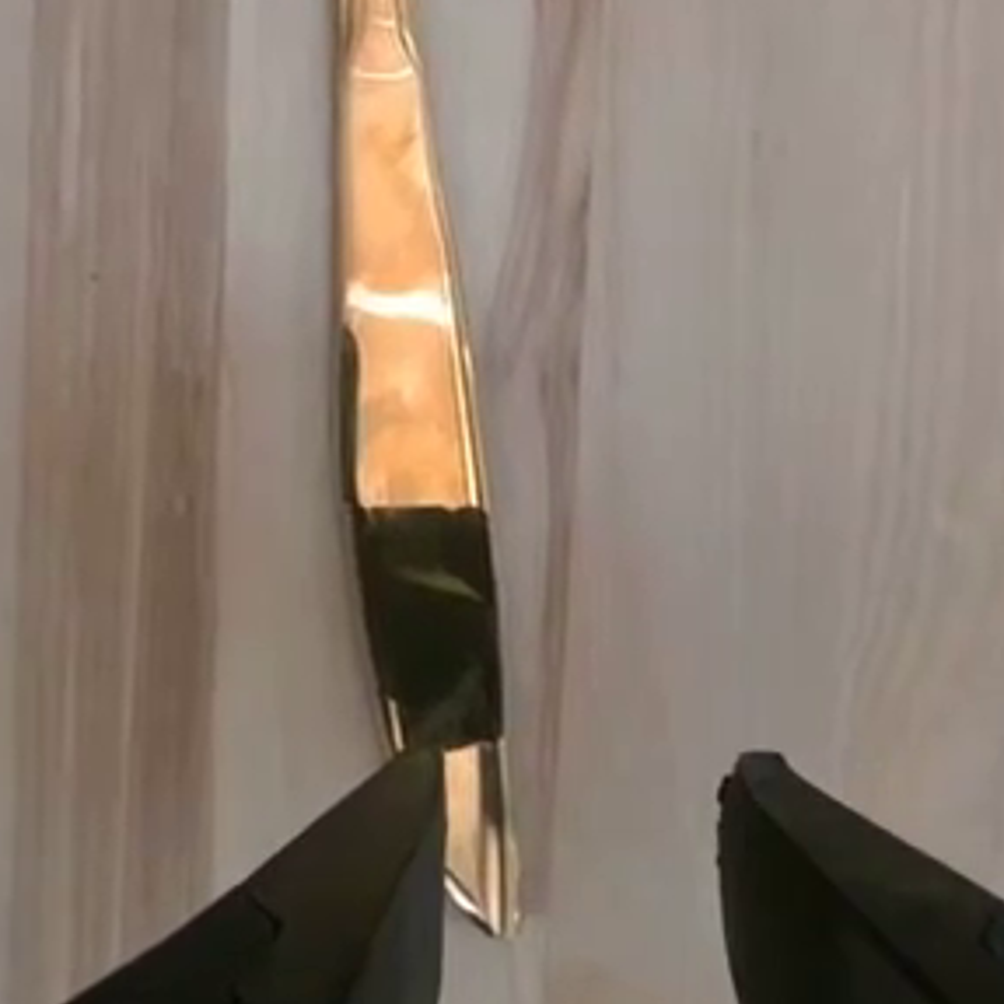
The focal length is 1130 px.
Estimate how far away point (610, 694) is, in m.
0.160
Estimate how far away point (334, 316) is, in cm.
14.4
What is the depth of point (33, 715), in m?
0.142
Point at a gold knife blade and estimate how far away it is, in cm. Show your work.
Location: (414, 418)
Edge pixels: (343, 456), (479, 441)
Apparent size = √((479 − 343)² + (456 − 441)²) = 137 px
Physical size ≈ 1.8 cm
Depth = focal length × physical size / apparent size = 1130 × 1.8 / 137 = 14.8 cm
